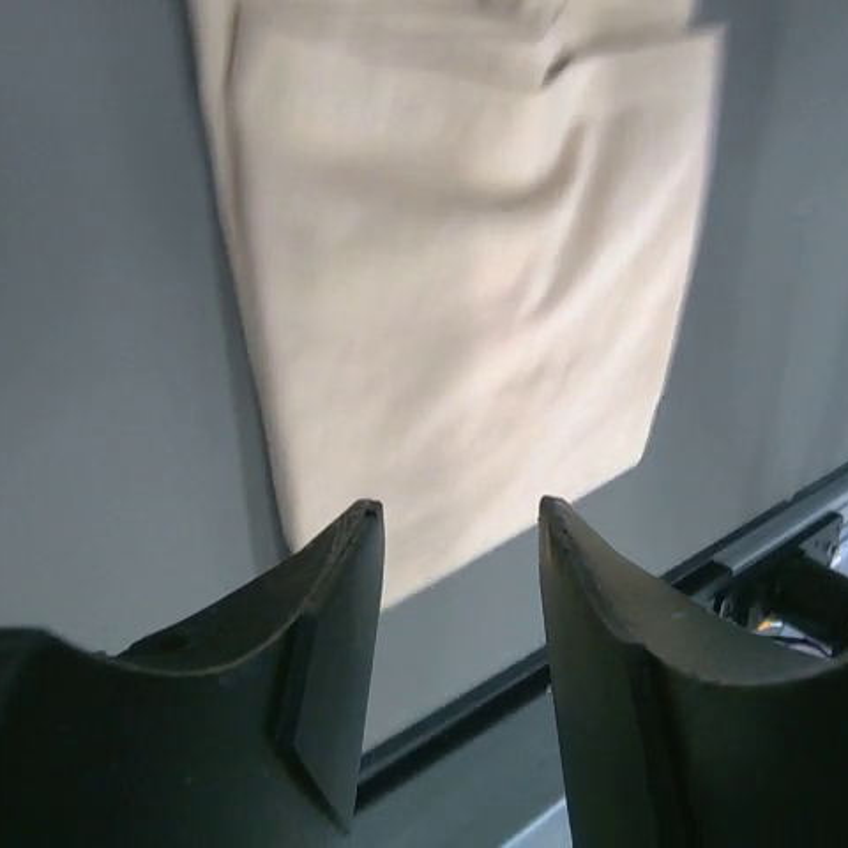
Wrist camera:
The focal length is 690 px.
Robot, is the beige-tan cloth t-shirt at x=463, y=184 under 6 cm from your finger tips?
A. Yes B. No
B
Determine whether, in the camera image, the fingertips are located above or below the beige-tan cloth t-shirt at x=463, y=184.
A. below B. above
A
